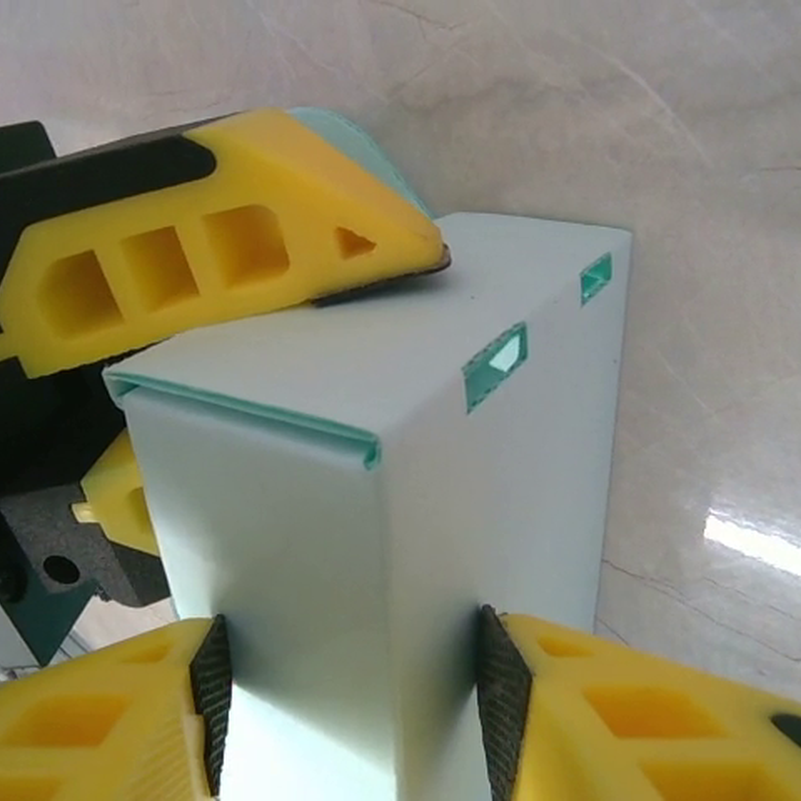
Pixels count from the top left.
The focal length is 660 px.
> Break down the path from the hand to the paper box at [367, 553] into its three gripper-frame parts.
1 millimeter right / 28 millimeters up / 13 millimeters back.
